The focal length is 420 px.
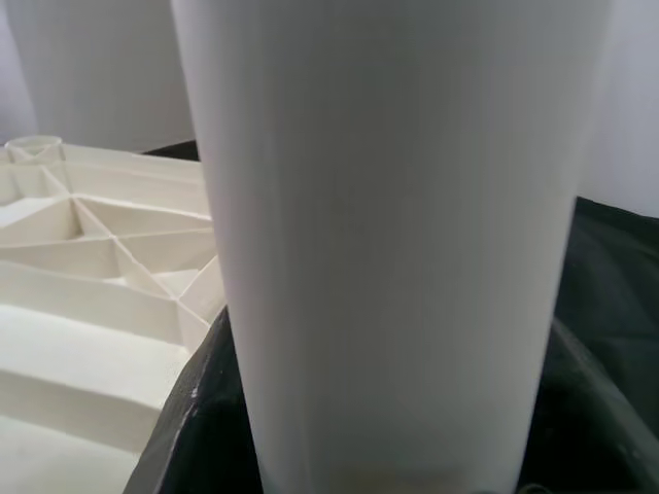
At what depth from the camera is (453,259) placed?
0.154ft

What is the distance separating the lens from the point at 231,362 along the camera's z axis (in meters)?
0.062

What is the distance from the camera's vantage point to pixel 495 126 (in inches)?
1.65

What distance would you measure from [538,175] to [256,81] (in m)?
0.032

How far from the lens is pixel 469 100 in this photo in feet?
0.132

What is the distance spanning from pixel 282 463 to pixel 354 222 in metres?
0.035

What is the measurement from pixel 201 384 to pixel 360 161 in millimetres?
40

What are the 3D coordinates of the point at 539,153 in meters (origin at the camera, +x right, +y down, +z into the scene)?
(0.022, -0.009, 0.044)

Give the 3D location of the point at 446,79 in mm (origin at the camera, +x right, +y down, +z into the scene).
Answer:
(11, -15, 39)

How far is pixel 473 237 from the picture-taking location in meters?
0.046

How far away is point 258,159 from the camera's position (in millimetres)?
45

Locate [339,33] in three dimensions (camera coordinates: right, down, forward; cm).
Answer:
(0.1, -1.9, 3.8)

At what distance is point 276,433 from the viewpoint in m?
0.054

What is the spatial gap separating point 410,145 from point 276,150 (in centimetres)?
1.4

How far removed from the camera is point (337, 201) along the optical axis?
4.4cm

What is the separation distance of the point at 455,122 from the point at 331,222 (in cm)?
1.6

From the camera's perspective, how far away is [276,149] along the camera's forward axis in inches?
1.71
